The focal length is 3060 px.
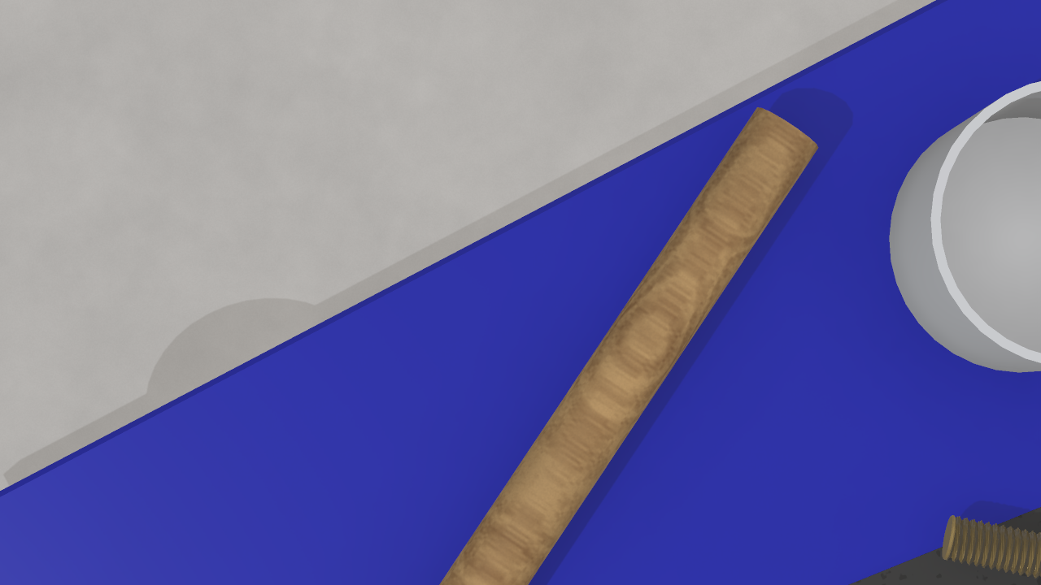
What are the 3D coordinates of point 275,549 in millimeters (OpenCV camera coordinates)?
(-84, 88, 1051)

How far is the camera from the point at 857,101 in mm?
1057

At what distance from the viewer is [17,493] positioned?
1.052 meters

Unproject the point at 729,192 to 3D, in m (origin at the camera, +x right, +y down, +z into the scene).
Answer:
(0.070, -0.034, 1.031)

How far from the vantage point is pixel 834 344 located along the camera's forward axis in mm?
1054

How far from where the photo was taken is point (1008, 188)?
105.2cm

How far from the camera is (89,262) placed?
66.47 inches

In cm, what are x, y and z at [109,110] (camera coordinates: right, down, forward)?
(-22.7, -10.0, 169.2)

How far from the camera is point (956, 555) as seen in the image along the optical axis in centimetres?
103.3

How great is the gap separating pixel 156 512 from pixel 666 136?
691mm

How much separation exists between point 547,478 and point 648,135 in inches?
26.97

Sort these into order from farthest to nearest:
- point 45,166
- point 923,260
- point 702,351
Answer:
1. point 45,166
2. point 702,351
3. point 923,260

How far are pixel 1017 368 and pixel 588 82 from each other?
0.707m

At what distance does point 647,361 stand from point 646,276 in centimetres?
3.0

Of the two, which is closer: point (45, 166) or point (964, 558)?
point (964, 558)

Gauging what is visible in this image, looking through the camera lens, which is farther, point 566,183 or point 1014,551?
point 566,183

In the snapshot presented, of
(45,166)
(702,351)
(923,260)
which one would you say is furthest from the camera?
(45,166)

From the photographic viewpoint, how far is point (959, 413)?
105.3 cm

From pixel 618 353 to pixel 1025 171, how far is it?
0.511 feet

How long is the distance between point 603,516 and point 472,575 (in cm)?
5.5

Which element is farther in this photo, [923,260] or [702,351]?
[702,351]

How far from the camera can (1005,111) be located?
39.99 inches

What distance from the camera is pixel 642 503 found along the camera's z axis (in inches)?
41.41
